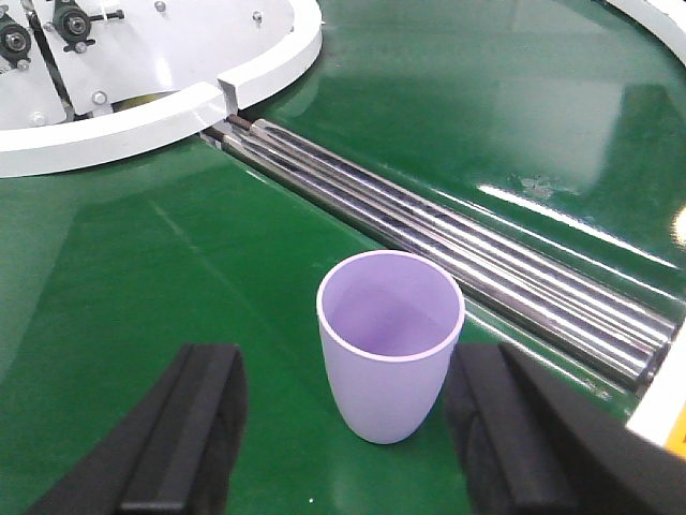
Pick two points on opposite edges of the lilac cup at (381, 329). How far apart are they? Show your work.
Actual size ≈ 11.2 cm
Opposite edges: (349, 427), (408, 253)
Size in pixels = √((408 − 349)² + (427 − 253)²) = 184 px
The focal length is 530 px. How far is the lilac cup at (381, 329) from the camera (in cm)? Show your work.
Depth = focal length × actual size ÷ size in pixels = 530 × 11.2 ÷ 184 = 32.3 cm
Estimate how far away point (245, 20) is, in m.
0.945
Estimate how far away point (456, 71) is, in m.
0.711
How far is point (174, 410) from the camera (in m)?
0.092
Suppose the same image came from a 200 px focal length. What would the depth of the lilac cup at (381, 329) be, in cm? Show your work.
Depth = focal length × actual size ÷ size in pixels = 200 × 11.2 ÷ 184 = 12.2 cm
